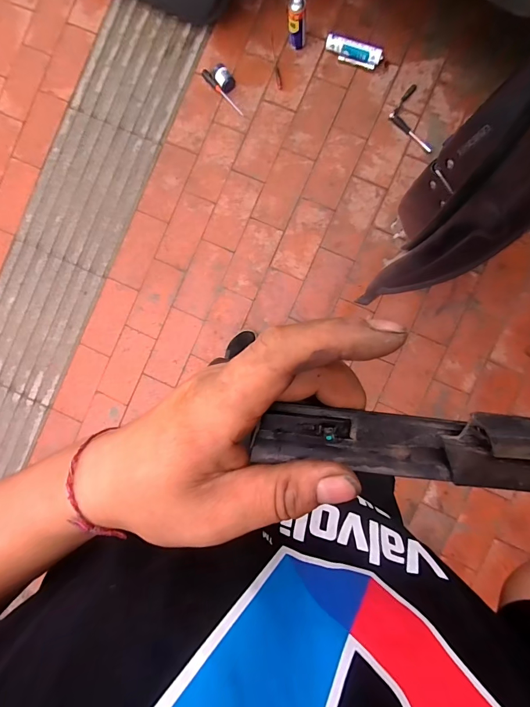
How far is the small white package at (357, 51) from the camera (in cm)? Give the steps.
Edges: (325, 43), (382, 61)
Actual span across the line of sight ≈ 23.2 cm
Span in the image = √((382 - 325)² + (61 - 43)²) = 60 px
Focal length ≈ 350 px
Depth = focal length × actual span / span in the image = 350 × 23.2 / 60 = 135.3 cm
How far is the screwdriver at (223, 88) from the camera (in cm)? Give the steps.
Edges: (202, 69), (243, 115)
Actual span across the line of sight ≈ 24.7 cm
Span in the image = √((243 - 202)² + (115 - 69)²) = 62 px
Depth = focal length × actual span / span in the image = 350 × 24.7 / 62 = 139.4 cm
